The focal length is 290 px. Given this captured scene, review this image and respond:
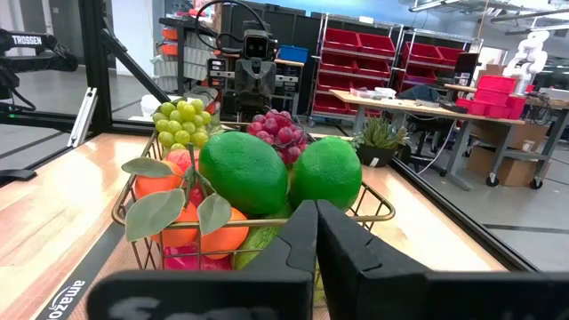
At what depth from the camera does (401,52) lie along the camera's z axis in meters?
4.58

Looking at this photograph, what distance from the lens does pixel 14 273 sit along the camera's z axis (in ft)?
0.93

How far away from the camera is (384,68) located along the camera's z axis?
445.8 centimetres

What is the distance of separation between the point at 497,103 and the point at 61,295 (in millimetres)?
3188

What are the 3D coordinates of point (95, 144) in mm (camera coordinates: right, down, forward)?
(-416, -38, 625)

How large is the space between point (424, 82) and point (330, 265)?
205.23 inches

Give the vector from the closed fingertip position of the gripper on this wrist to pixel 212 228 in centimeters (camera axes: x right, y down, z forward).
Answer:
(-6.0, 2.7, 8.6)

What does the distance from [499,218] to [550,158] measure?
53.79 inches

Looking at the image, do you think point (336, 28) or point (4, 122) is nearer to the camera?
point (4, 122)

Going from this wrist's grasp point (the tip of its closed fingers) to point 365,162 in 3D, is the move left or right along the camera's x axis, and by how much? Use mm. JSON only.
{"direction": "right", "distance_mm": 187}

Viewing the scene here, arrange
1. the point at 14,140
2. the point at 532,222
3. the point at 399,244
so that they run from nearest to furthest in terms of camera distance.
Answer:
the point at 399,244, the point at 532,222, the point at 14,140

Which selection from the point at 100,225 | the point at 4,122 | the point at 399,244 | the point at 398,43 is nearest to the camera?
the point at 100,225

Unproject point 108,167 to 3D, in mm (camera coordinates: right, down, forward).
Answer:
(-330, 11, 532)

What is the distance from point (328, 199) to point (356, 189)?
0.03 meters

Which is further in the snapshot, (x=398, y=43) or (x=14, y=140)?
(x=398, y=43)

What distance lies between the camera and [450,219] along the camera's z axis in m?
0.51

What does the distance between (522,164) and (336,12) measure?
3.30 metres

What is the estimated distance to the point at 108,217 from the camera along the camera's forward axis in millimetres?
390

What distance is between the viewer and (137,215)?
0.18 meters

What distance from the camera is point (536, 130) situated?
2964 mm

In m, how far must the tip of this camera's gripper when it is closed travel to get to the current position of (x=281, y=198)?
0.15

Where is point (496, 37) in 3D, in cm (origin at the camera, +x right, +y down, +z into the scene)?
(345.0, -202.7, 465.7)

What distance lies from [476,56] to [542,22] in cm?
156.9

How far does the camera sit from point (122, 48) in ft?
2.13

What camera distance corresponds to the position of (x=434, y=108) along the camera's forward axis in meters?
2.70

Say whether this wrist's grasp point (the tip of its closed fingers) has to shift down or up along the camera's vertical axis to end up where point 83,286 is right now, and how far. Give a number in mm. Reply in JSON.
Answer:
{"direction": "down", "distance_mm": 104}

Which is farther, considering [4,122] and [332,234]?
[4,122]
